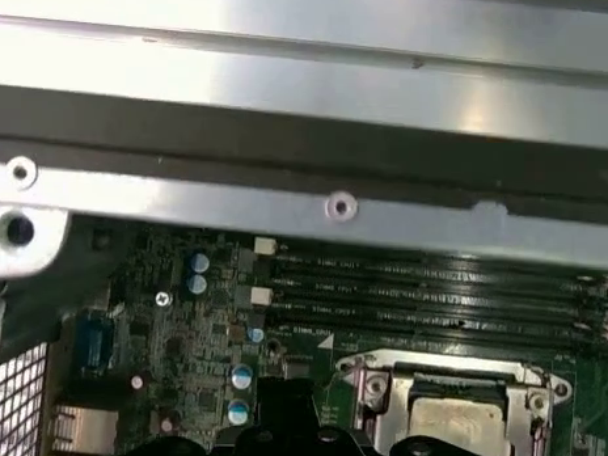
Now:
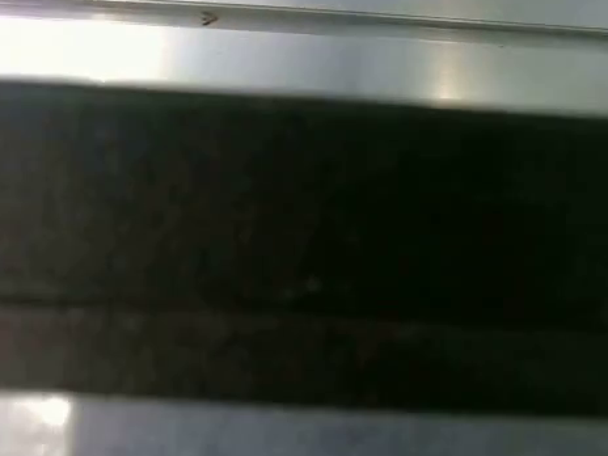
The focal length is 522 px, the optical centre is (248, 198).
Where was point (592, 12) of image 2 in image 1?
out of view
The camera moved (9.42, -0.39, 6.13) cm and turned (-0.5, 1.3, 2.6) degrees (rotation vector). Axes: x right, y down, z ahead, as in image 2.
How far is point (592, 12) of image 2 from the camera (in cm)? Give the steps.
Match in image 1: out of view, so can't triangulate
Estimated depth ≈ 19.8 cm
